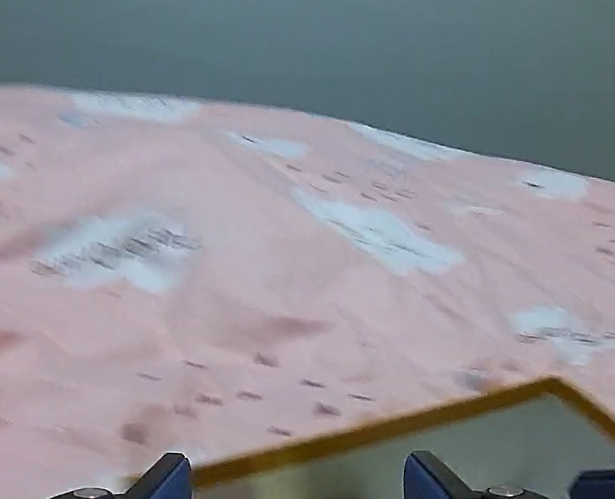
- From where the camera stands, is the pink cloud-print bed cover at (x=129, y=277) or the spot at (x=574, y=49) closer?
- The pink cloud-print bed cover at (x=129, y=277).
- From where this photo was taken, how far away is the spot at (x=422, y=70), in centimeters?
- 216.4cm.
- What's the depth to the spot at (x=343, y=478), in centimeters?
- 35.5cm.
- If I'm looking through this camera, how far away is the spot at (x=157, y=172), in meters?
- 0.721m.
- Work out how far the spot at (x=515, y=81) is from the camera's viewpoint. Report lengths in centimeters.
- 222.2cm.
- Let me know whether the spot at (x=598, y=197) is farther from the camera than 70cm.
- Yes.
